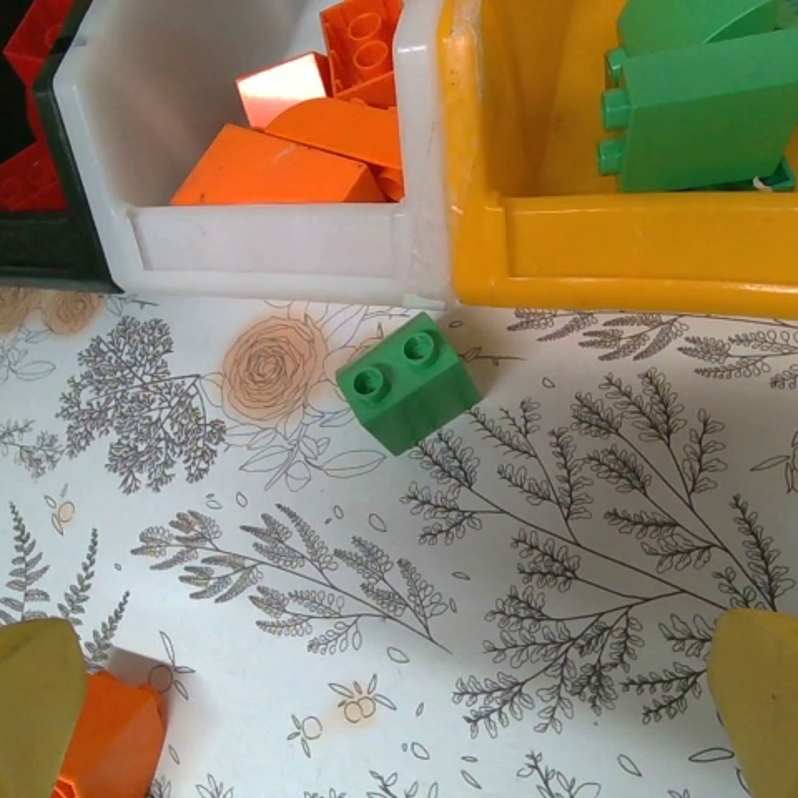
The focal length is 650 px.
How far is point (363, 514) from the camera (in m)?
0.194
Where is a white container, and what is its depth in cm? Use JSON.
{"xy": [250, 251], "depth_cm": 19.7}
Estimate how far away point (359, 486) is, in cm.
19.7
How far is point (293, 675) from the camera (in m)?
0.182
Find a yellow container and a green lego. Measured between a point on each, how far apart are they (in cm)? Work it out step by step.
Yellow container: pixel (650, 258), depth: about 15.3 cm
Green lego: pixel (411, 384), depth: about 17.2 cm
Gap across the image: about 6.3 cm
Depth gap = 17.2 - 15.3 = 1.9 cm
Distance = sqrt(gap across the image^2 + depth gap^2) = sqrt(6.3^2 + 1.9^2) = 6.6 cm
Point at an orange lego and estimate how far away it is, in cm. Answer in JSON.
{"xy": [110, 740], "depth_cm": 17.0}
